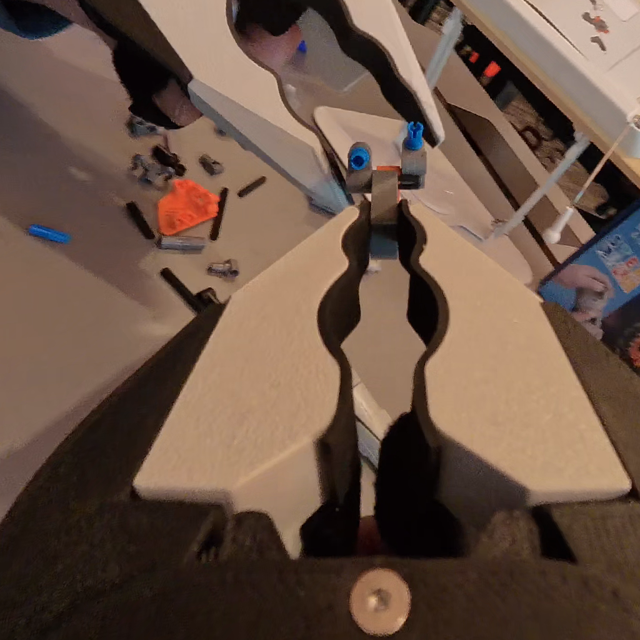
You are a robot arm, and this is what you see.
Which is at a greater distance from the camera, pixel (351, 114) or pixel (80, 409)? -> pixel (351, 114)
I wonder if pixel (114, 199) is further away from the camera than pixel (90, 518). -> yes
Estimate depth: pixel (132, 285). (Unit: millimetres) -> 260 mm
Report the point-to-point distance between pixel (90, 518) and pixel (80, 409). (Unit: millimetres) -> 164 mm
how far is pixel (114, 199) from pixel (132, 285) in real life
(Unit: millimetres) -> 58 mm
